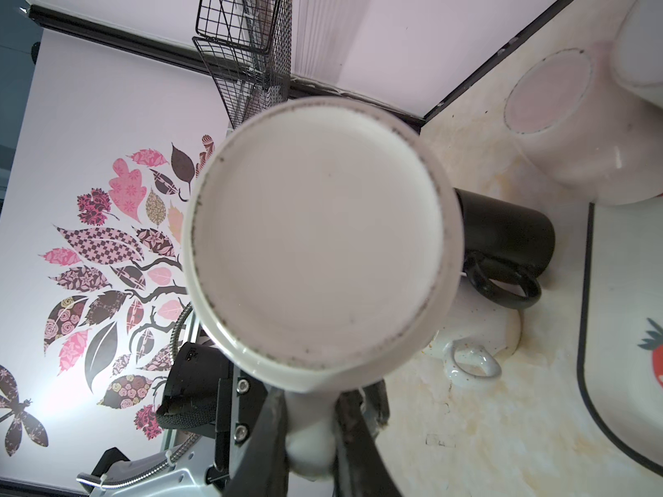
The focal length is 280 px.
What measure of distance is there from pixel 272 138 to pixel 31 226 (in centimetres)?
87.9

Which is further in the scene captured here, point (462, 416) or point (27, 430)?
point (27, 430)

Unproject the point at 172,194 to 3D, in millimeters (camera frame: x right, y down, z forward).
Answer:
(-394, -126, 656)

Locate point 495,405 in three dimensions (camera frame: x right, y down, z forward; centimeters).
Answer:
(17.4, 15.6, 32.0)

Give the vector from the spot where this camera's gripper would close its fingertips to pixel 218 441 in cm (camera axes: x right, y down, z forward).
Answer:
(-6.1, 6.5, 7.6)

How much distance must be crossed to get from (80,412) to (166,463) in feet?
1.902

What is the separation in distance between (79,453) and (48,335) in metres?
0.278

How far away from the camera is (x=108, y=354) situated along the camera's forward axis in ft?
2.128

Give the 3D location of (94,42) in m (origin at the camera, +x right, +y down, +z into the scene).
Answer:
(-0.568, -0.461, 0.604)

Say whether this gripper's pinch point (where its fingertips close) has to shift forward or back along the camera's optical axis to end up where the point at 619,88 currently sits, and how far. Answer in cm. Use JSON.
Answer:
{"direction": "forward", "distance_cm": 6.7}

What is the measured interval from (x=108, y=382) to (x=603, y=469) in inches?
34.14

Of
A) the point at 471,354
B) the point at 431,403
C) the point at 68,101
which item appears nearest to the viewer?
the point at 471,354

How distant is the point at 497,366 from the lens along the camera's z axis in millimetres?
275

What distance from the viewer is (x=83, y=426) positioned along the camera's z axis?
64.6 centimetres

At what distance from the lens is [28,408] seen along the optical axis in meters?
0.624

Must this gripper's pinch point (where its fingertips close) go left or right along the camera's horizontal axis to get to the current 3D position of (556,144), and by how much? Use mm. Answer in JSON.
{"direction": "right", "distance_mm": 152}

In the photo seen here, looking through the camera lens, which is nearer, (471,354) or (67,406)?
(471,354)

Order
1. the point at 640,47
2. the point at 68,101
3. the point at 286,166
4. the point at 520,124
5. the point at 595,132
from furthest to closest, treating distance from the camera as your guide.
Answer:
the point at 68,101
the point at 520,124
the point at 595,132
the point at 640,47
the point at 286,166

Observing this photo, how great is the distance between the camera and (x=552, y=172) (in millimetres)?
214

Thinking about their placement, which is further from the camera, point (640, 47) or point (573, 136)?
point (573, 136)

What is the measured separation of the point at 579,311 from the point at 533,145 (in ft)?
0.487

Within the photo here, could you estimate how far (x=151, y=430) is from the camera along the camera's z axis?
2.207 ft

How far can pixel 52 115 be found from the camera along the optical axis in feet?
1.968

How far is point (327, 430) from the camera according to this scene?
2.83 inches

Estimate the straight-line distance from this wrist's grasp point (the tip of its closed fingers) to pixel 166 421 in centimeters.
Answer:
20.9

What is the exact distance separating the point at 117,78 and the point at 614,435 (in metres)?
0.954

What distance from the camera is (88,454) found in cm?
65.1
